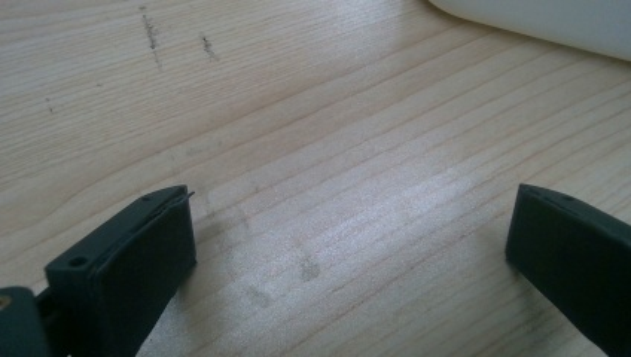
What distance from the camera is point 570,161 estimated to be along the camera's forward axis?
0.112m

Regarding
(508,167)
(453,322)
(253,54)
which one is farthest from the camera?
(253,54)

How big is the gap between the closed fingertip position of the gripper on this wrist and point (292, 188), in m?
0.019

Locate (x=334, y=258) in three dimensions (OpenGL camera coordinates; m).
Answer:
(0.005, -0.024, -0.098)

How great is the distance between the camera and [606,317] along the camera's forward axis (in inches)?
2.39

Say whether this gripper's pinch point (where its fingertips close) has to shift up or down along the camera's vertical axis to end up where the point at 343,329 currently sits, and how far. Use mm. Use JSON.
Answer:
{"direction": "down", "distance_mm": 35}

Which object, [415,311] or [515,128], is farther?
[515,128]

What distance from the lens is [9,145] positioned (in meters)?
0.115

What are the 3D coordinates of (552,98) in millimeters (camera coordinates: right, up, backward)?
(91, 31, -123)

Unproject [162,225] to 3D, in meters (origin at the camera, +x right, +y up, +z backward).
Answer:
(-0.033, -0.010, -0.069)

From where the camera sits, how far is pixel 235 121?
119mm

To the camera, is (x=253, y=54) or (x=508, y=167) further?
(x=253, y=54)

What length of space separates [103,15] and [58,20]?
1.9 cm

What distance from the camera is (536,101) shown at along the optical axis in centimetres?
12.3

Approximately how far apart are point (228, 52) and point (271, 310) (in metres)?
0.102

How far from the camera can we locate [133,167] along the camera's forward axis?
0.111 metres

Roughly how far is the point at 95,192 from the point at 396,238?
10.0 centimetres

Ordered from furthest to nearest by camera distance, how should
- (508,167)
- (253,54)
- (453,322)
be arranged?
(253,54), (508,167), (453,322)

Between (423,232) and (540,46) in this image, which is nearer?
(423,232)

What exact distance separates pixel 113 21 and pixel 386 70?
0.122 meters

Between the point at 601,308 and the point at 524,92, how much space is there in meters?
0.090

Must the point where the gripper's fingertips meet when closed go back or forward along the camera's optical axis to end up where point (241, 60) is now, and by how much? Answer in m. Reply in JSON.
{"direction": "forward", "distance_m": 0.019}

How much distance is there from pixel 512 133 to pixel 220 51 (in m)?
0.118

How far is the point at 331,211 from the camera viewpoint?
10.4cm

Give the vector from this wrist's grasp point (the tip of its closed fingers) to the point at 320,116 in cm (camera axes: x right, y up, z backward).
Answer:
(-0.8, 3.0, -0.7)

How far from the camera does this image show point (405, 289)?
0.094 meters

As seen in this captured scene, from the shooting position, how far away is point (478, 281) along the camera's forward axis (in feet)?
0.310
